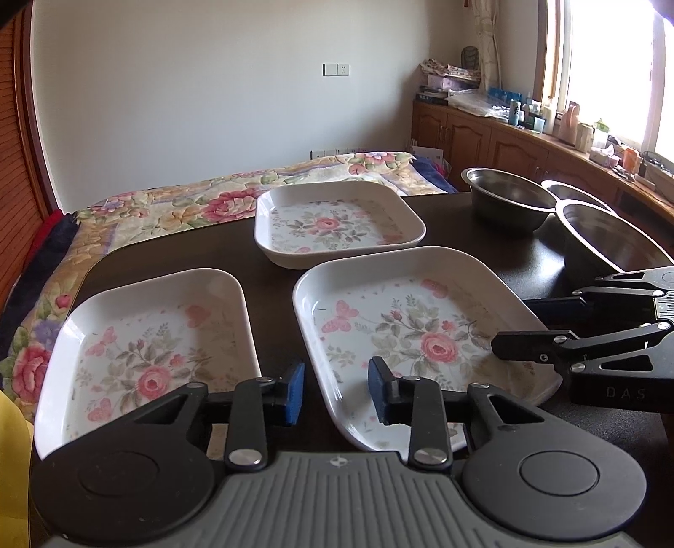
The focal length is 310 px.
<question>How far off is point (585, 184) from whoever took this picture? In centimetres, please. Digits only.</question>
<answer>99.4</answer>
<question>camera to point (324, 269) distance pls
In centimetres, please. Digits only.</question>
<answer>22.1</answer>
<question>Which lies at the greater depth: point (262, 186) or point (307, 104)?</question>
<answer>point (307, 104)</answer>
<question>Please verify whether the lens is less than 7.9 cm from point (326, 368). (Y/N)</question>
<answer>N.</answer>
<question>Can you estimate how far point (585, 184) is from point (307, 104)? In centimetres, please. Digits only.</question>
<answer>162.7</answer>
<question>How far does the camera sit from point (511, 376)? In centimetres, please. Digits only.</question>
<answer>17.2</answer>
